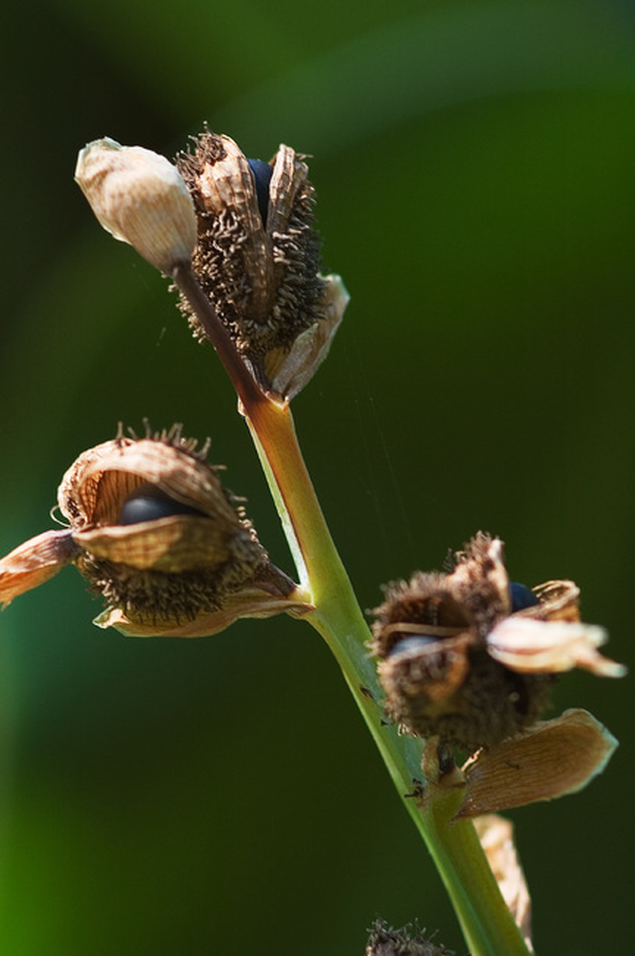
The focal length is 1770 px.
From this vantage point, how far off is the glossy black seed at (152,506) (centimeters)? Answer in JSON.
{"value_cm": 17.4}
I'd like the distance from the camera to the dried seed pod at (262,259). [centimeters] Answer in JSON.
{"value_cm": 18.3}
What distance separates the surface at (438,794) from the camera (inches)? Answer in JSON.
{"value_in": 7.1}
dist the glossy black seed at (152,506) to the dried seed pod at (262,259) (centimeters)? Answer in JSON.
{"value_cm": 2.9}
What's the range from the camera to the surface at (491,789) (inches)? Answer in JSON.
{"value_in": 7.1}
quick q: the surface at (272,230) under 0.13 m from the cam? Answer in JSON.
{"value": false}
